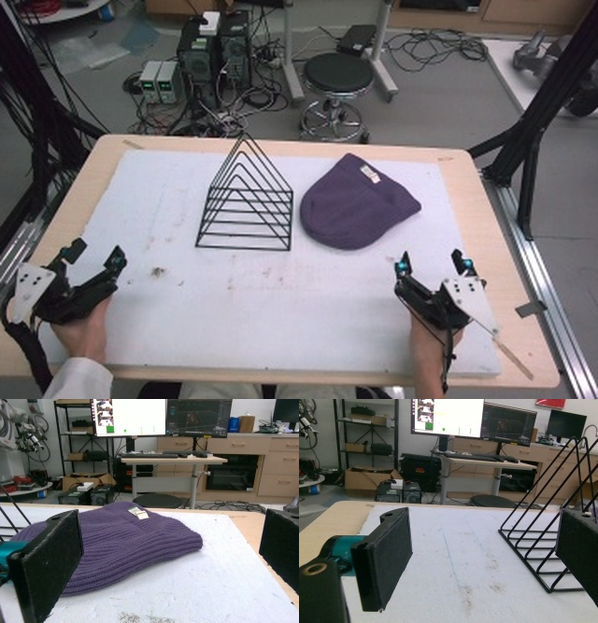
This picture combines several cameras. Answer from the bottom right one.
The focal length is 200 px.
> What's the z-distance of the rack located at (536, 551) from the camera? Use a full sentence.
The rack located at (536, 551) is at a depth of 31 centimetres.
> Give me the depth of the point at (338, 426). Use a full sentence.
In this image, the depth of the point at (338, 426) is roughly 294 centimetres.
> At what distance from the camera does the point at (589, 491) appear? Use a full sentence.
The camera depth at the point at (589, 491) is 278 centimetres.
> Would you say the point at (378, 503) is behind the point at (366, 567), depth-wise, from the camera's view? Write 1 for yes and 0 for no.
1
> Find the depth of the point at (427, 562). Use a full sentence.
The point at (427, 562) sits 27 centimetres from the camera.
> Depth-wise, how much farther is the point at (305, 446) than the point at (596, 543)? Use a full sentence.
The additional distance from the camera to the point at (305, 446), beyond the point at (596, 543), is 281 centimetres.
